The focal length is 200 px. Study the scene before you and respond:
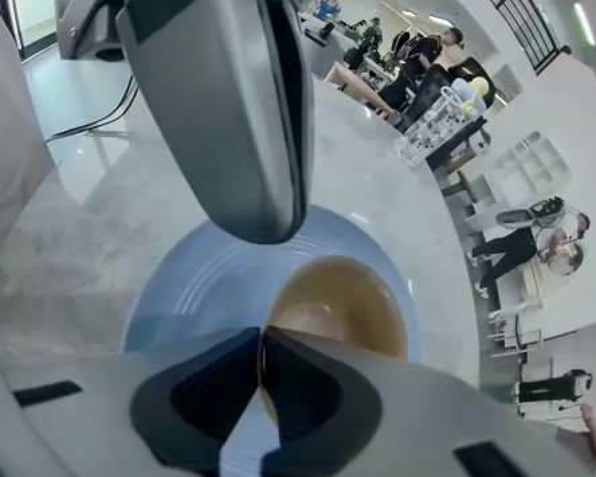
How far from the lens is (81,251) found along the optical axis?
98 millimetres

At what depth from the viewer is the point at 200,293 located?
0.13 metres

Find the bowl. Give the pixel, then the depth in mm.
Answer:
(346, 301), 156 mm

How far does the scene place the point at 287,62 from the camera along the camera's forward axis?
0.211 feet

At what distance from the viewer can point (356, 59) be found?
292.7 centimetres

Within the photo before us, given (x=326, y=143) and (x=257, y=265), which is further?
(x=326, y=143)

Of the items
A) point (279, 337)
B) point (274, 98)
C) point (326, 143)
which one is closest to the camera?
point (274, 98)

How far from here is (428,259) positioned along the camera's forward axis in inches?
12.29

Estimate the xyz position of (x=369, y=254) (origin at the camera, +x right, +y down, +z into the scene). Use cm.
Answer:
(7.1, 1.6, 20.0)

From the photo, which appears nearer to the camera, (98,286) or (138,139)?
(98,286)

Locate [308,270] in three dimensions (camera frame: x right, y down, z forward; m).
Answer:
(0.007, 0.022, 0.138)

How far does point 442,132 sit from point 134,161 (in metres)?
0.51

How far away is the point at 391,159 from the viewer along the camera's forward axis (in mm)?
396

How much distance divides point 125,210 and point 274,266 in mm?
133

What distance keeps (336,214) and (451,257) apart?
12.85 inches

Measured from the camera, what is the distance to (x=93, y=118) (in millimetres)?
130

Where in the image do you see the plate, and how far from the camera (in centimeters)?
[175,292], 12.2 centimeters

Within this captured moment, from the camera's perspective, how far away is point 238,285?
149 mm

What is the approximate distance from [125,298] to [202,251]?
6.5cm
